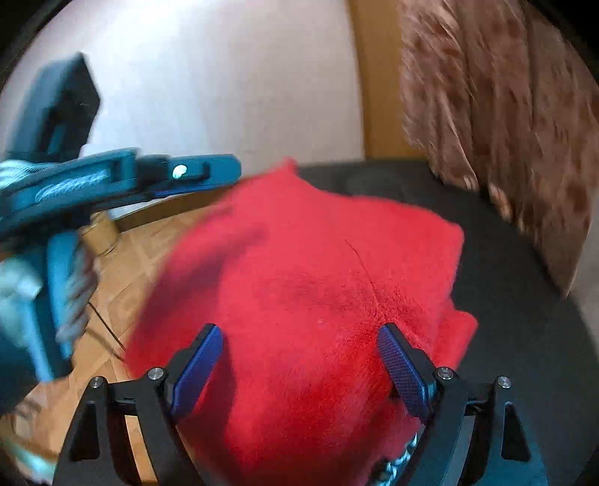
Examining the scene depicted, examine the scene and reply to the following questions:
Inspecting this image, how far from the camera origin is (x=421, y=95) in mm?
306

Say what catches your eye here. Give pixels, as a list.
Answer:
- red sweater (318,262)
- patterned garment (397,467)
- seat (505,299)

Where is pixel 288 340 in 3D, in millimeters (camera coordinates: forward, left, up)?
(124, 5, -46)

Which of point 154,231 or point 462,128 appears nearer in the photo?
point 462,128

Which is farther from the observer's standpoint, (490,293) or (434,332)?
(490,293)

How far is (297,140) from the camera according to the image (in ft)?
3.53

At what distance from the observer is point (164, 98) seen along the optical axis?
30.41 inches

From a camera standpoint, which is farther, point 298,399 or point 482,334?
point 482,334

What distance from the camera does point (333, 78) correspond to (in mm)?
830

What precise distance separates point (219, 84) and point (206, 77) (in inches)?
3.10

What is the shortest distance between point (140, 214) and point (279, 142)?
102.4 centimetres

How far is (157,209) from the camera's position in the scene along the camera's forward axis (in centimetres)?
127.8

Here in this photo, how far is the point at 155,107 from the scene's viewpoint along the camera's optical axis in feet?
2.58

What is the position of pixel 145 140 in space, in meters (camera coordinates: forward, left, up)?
(0.892, 0.801, 0.622)

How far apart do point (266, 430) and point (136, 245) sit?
4.905ft

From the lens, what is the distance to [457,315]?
13.0cm

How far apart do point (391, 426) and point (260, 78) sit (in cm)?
120.0

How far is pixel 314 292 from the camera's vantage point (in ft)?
0.47
